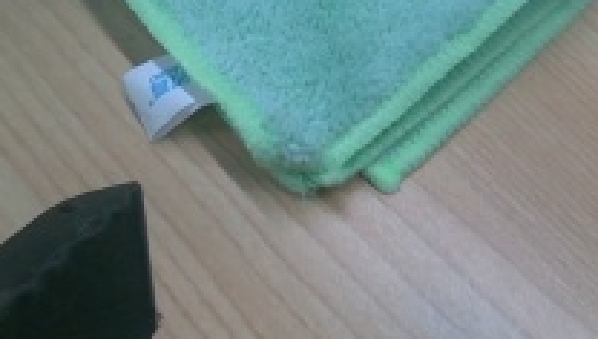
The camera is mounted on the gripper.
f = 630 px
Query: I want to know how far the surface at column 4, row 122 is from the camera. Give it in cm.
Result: The surface at column 4, row 122 sits about 19.0cm away.
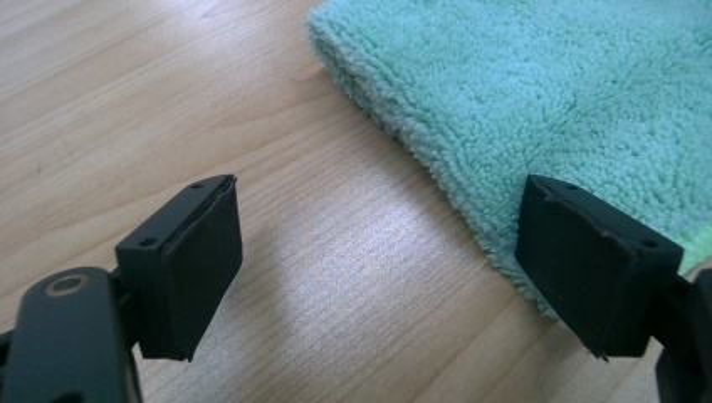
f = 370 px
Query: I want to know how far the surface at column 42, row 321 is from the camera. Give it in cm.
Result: The surface at column 42, row 321 sits about 5.7cm away.
